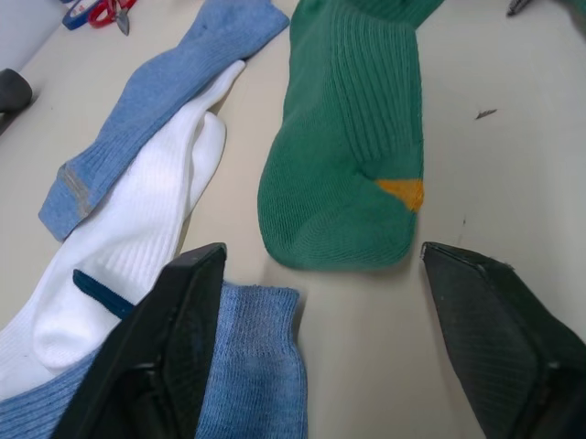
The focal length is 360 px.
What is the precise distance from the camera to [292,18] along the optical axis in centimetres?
21.5

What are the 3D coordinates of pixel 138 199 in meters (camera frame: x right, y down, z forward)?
(-0.080, -0.011, 0.187)

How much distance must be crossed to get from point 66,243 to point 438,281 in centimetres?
19.3

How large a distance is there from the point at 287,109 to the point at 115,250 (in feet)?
0.34

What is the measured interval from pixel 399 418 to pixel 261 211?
0.07 meters

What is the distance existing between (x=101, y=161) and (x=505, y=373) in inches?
8.86

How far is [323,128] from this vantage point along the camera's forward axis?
4.93 inches

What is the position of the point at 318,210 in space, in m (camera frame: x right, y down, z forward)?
(0.008, -0.003, 0.110)

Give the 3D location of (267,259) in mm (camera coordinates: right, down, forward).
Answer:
(-10, 15, 136)

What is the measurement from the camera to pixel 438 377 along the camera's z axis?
91mm

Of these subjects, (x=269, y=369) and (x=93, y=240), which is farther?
(x=93, y=240)

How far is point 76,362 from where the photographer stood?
141 mm

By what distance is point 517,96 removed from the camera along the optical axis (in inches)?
4.91

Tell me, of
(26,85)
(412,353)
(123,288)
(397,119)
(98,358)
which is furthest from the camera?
(26,85)

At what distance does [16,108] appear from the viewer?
1.328 ft

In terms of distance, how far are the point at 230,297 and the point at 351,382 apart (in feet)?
0.15

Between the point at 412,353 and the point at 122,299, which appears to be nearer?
the point at 412,353

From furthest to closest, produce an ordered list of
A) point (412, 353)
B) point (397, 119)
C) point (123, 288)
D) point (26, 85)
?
point (26, 85) → point (123, 288) → point (397, 119) → point (412, 353)

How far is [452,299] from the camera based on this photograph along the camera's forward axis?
0.08 meters

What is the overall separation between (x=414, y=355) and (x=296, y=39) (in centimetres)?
17.5

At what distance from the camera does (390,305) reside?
0.11m

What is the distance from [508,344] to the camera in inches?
2.37

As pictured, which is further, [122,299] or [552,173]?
[122,299]
